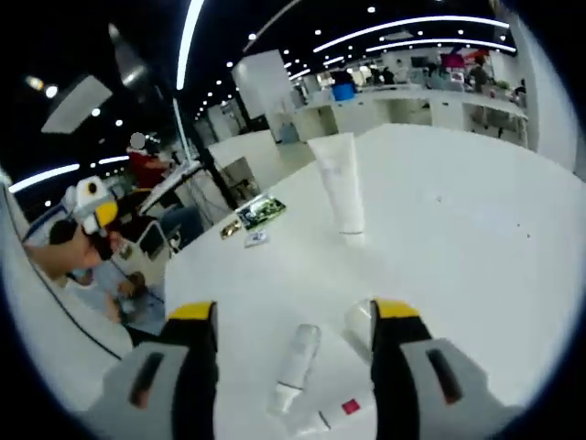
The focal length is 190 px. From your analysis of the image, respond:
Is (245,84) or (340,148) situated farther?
(245,84)

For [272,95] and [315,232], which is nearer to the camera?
[315,232]

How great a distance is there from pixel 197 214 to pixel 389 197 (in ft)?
5.427

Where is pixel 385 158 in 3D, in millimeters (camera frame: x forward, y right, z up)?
(528, 284, 186)

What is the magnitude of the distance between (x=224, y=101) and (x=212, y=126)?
2.581 feet

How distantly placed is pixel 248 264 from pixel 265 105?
4259 millimetres

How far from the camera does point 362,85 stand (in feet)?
13.176

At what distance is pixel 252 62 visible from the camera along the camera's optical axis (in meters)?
3.220

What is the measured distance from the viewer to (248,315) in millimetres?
271

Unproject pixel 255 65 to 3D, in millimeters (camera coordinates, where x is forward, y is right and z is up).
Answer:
(3278, -875, 3462)

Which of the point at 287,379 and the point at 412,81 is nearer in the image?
the point at 287,379

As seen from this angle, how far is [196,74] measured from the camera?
312.5 cm

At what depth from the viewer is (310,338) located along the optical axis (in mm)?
190

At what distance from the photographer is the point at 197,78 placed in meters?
3.301

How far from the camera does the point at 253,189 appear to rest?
7.113ft

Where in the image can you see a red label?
(351,406)

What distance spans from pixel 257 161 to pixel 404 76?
448.9cm

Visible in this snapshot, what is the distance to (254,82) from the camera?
341.7 centimetres
